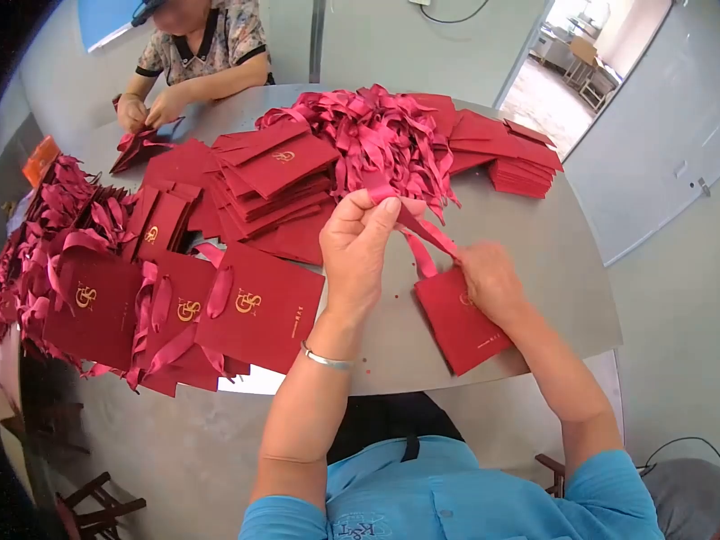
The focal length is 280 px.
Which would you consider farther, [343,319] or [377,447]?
[377,447]

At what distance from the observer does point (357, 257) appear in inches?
9.12

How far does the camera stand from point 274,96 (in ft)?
2.209

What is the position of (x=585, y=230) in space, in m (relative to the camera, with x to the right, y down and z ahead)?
(0.521, -0.095, 0.484)

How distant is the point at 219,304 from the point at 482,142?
0.535m

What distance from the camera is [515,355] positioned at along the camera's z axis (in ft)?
1.163

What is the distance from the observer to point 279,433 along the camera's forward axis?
0.834 feet

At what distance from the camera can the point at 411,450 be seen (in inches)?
14.97

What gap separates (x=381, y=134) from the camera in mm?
409

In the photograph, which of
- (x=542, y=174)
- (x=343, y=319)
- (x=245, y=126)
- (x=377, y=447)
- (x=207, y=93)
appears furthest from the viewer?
(x=245, y=126)

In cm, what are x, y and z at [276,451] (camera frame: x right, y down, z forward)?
(-10.1, 20.2, 25.3)

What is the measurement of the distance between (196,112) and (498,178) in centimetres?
76.3

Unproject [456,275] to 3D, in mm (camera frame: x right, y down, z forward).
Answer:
(138, 8, 383)

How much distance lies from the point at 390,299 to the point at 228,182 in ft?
0.920

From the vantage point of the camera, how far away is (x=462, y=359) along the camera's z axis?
0.342 m

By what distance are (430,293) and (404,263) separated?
64mm

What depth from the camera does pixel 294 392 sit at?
0.257 metres

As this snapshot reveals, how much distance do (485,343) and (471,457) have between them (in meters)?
0.274

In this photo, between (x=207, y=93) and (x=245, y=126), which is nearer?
(x=207, y=93)

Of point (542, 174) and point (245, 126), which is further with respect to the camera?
point (245, 126)

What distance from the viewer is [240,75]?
0.566 meters

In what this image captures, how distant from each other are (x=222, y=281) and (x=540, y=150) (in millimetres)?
673

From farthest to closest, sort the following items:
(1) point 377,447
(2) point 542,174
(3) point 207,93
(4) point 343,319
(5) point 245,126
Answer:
(5) point 245,126
(3) point 207,93
(2) point 542,174
(1) point 377,447
(4) point 343,319
